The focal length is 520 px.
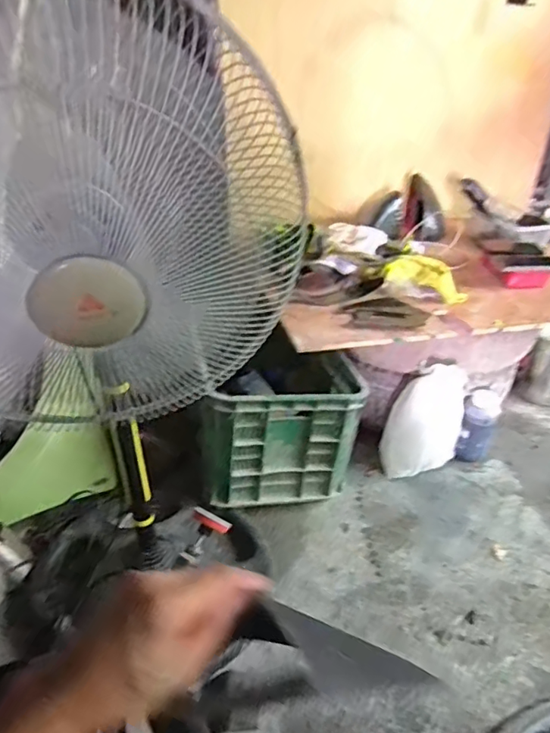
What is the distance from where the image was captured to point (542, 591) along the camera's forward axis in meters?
1.055

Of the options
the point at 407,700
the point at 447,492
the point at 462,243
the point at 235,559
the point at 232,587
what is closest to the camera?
the point at 232,587

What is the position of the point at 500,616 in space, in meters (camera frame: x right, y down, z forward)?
(0.465, 0.515, 0.987)

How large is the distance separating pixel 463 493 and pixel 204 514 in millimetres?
746

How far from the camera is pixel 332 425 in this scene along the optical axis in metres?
1.128

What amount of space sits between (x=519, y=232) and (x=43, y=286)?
1.483 meters

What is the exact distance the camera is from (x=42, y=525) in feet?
3.981

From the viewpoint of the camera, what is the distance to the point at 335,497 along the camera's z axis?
125.7 centimetres

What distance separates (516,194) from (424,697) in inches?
81.19

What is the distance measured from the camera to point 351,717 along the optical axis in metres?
0.796

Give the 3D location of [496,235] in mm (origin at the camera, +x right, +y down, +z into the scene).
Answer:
(655, -371, 1604)

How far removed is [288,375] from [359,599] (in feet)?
2.278

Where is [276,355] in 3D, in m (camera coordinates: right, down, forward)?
(0.004, -0.019, 1.510)

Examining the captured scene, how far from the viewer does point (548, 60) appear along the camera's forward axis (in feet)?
6.680

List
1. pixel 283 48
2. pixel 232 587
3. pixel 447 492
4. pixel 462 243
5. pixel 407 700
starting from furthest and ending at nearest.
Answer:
pixel 283 48
pixel 462 243
pixel 447 492
pixel 407 700
pixel 232 587

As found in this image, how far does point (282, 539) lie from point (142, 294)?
0.794 meters

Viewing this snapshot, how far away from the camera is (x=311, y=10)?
1.699 meters

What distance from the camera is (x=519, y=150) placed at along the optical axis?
2.200 meters

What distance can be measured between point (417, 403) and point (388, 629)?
0.556m

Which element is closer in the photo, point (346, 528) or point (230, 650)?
point (230, 650)

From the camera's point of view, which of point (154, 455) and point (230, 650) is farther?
point (154, 455)

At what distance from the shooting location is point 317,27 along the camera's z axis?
1.723 metres

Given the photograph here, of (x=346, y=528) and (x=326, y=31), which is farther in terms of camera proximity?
(x=326, y=31)
